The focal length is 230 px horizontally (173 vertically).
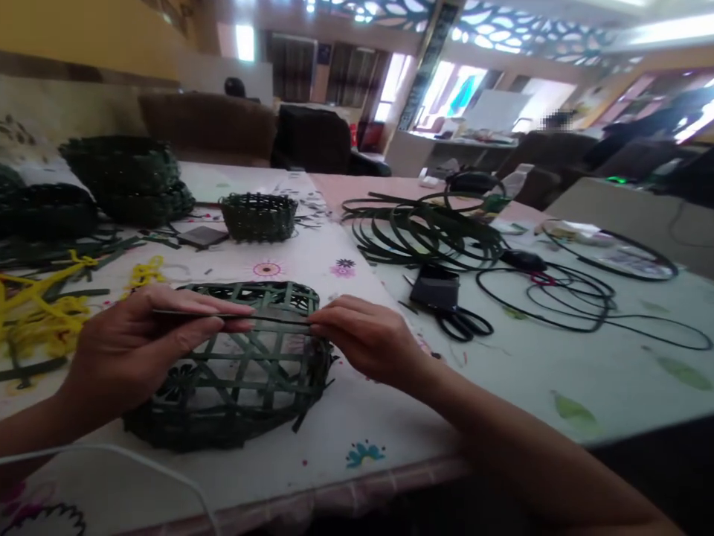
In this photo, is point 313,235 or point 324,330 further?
point 313,235

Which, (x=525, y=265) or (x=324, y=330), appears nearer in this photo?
(x=324, y=330)

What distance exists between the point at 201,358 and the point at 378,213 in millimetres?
571

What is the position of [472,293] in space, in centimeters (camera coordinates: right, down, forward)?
(21.6, 6.8, 50.6)

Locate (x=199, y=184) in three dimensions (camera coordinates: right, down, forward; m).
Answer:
(-0.501, -0.355, 0.662)

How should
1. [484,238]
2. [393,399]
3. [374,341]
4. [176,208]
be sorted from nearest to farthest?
1. [374,341]
2. [393,399]
3. [176,208]
4. [484,238]

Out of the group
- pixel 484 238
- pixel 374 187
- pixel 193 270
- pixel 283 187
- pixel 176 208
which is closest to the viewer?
pixel 193 270

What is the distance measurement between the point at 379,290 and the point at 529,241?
0.589 m

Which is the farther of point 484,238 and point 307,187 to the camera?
point 307,187

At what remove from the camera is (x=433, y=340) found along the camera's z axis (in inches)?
15.06

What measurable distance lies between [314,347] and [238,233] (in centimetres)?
38.3

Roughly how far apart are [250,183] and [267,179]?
100 mm

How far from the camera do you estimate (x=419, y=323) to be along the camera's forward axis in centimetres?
40.3

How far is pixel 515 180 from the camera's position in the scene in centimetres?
76.0

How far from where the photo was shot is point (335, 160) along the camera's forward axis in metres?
1.538

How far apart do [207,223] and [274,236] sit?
19.9 centimetres

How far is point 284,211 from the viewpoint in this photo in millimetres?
472

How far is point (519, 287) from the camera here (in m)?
0.567

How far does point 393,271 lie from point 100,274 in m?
0.550

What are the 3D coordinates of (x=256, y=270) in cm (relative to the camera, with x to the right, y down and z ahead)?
(-19.6, 0.7, 42.1)

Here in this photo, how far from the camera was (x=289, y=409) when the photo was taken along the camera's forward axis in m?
0.194

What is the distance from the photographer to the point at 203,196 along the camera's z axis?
0.617 metres

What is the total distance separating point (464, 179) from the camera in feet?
3.744
